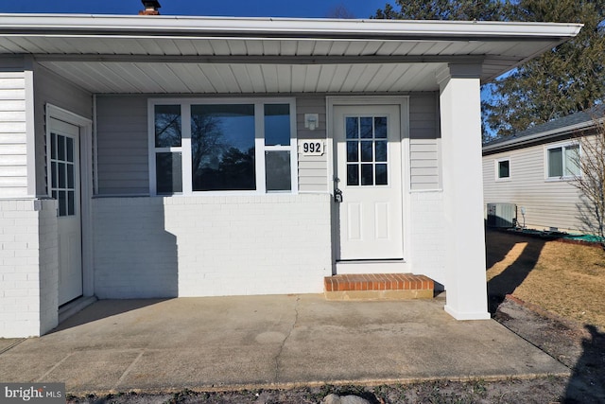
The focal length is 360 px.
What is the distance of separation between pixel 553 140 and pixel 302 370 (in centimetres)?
1058

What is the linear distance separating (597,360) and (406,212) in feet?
8.37

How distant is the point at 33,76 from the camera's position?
3.55 m

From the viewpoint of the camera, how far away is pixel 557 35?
3.38 meters

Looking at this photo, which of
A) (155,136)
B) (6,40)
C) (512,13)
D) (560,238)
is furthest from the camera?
(512,13)

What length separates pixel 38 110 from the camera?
3.61 m

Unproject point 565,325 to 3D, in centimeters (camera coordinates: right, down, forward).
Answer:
(272, 128, 368)

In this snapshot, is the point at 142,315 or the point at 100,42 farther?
the point at 142,315

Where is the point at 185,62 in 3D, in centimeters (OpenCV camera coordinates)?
(-121, -144, 370)

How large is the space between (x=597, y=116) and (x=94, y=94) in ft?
32.9

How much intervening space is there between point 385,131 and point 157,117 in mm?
3184

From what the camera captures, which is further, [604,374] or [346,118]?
[346,118]

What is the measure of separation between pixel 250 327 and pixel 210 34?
9.43ft

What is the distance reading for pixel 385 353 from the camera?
10.0 feet

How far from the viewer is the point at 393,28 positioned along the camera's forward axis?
10.8ft

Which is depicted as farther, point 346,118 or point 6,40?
point 346,118

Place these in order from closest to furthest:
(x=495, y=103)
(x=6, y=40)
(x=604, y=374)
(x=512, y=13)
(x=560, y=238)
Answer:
(x=604, y=374) → (x=6, y=40) → (x=560, y=238) → (x=512, y=13) → (x=495, y=103)

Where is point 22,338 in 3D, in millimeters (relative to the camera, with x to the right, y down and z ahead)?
(-2749, 1335, 3494)

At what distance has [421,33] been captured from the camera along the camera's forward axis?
131 inches

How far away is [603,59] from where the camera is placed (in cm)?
1791

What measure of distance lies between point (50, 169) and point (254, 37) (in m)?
2.69

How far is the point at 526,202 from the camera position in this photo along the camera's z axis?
11391 millimetres

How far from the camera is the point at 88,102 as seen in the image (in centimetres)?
468
